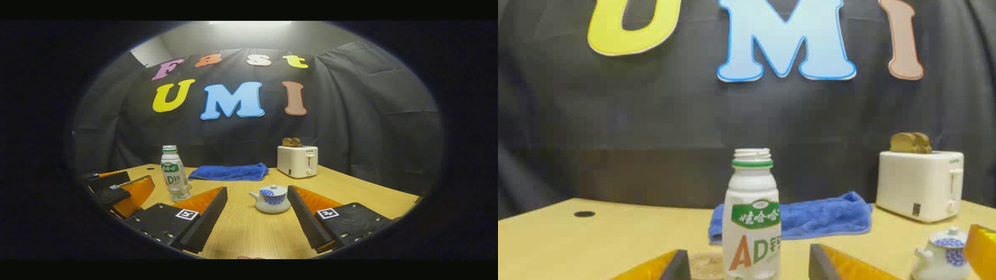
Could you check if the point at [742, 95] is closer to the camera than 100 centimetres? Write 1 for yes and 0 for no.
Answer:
1
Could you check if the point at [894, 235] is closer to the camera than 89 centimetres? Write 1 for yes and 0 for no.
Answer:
1
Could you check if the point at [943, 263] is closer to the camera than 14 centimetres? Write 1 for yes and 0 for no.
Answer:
0
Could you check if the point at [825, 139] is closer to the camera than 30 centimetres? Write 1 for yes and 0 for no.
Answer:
0
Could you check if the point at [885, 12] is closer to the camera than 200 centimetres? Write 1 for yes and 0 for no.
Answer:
1
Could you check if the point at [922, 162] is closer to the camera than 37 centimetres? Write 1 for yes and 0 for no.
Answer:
0
